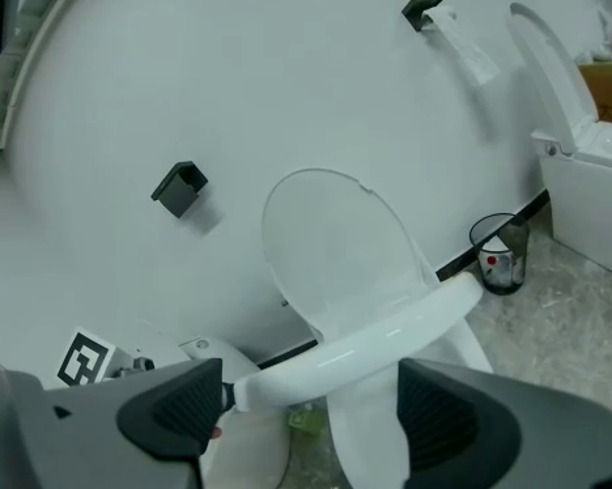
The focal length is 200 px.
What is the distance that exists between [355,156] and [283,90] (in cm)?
32.5

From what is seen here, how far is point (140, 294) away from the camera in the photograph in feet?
2.881

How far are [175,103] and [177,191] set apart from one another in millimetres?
335

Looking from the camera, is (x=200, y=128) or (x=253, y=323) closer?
(x=200, y=128)

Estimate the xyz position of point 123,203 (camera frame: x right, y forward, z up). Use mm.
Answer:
(-810, 691, 206)

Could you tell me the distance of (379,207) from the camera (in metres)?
0.434

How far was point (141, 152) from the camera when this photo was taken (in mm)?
622

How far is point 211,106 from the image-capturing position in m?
0.581

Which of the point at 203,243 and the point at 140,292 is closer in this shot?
the point at 203,243

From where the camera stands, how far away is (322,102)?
588mm

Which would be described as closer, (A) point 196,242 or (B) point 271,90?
(B) point 271,90

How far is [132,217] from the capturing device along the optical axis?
720 mm

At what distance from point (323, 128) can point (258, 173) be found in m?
0.270

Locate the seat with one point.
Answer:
(370,332)

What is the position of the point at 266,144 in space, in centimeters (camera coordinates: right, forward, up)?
(-13.4, 64.1, 34.5)

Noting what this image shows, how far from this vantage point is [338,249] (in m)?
0.472

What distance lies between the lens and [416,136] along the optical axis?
621 millimetres

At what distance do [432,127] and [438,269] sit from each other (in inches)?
24.17
